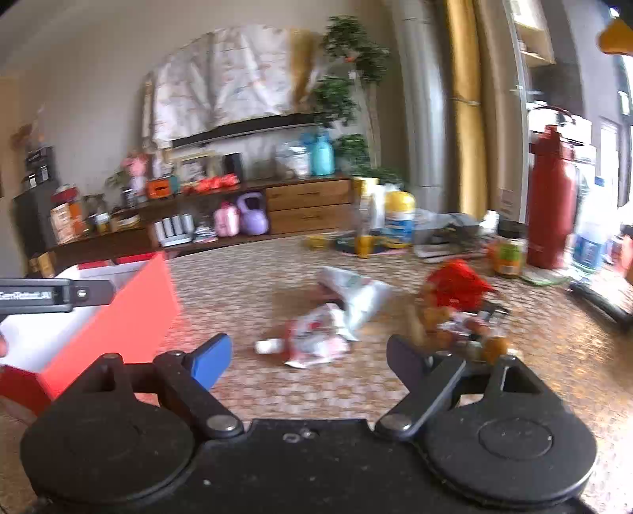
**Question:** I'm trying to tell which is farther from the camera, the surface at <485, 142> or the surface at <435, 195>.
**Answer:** surface at <435, 195>

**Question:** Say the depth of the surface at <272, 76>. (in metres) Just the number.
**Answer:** 1.52

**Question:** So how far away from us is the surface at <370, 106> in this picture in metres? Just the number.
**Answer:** 1.55

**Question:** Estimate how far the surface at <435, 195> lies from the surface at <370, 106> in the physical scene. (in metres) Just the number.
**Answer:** 0.66

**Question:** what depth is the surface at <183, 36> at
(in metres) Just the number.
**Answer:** 1.43

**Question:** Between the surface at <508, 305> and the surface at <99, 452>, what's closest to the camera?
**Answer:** surface at <99, 452>

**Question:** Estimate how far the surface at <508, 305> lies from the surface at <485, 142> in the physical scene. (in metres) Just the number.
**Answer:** 1.37

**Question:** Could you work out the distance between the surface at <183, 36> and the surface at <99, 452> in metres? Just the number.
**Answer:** 2.32

